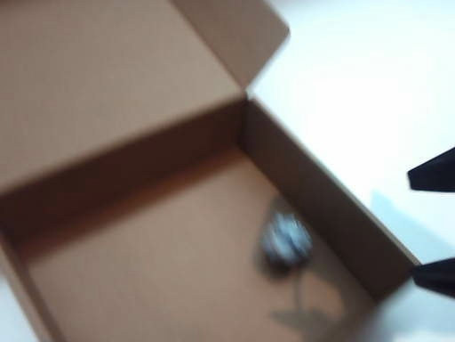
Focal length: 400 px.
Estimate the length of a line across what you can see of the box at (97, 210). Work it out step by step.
Physical size ≈ 20.6 cm
Edge pixels: (0, 264), (271, 114)
Size in the image = √((271 - 0)² + (264 - 114)²) = 310 px
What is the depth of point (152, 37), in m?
0.318
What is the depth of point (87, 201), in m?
0.296
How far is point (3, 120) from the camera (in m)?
0.260
